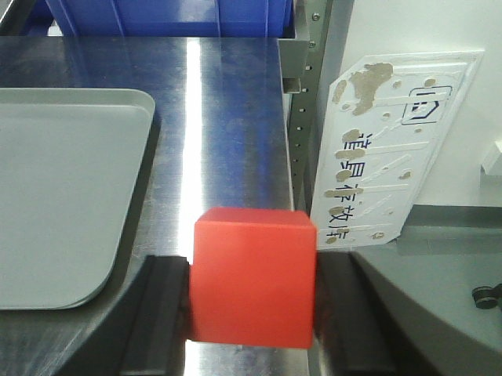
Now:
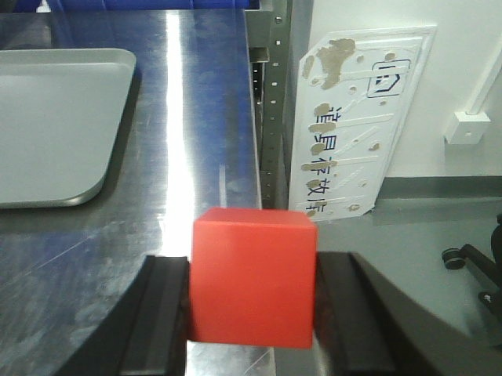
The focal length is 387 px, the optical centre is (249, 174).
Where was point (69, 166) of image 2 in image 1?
[71, 245]
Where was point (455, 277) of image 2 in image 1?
[485, 317]
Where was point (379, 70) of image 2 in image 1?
[416, 96]
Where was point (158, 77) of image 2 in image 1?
[179, 124]
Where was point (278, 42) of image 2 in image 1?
[309, 67]
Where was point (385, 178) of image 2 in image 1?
[414, 205]
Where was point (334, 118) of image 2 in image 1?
[364, 145]
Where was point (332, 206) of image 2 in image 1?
[354, 233]
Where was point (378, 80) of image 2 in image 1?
[415, 106]
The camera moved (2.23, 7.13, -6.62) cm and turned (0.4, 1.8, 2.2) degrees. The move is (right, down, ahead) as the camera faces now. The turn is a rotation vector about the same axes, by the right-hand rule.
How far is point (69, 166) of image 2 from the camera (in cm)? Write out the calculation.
Same point in image 1: (71, 245)
Lens distortion: small
With the camera's turn undone = (71, 245) rotated by (-0.4, -1.8, -2.2) degrees = (59, 256)
Disparity in y = 256 − 166 = 90 px
Pixels from centre = 256 − 174 = 82 px
Depth = (focal length × move down − pixels from centre × move ahead) ÷ disparity = (387 × 7.13 − 82 × (-6.62)) ÷ 90 = (2759.31 − (-542.84)) ÷ 90 = 3302.15 ÷ 90 = 36.7 cm
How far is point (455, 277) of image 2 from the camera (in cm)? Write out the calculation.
Same point in image 1: (485, 317)
Lens distortion: small
With the camera's turn undone = (485, 317) rotated by (-0.4, -1.8, -2.2) degrees = (474, 309)
Disparity in y = 309 − 277 = 32 px
Pixels from centre = 309 − 174 = 135 px
Depth = (focal length × move down − pixels from centre × move ahead) ÷ disparity = (387 × 7.13 − 135 × (-6.62)) ÷ 32 = (2759.31 − (-893.7)) ÷ 32 = 3653.01 ÷ 32 = 114.2 cm
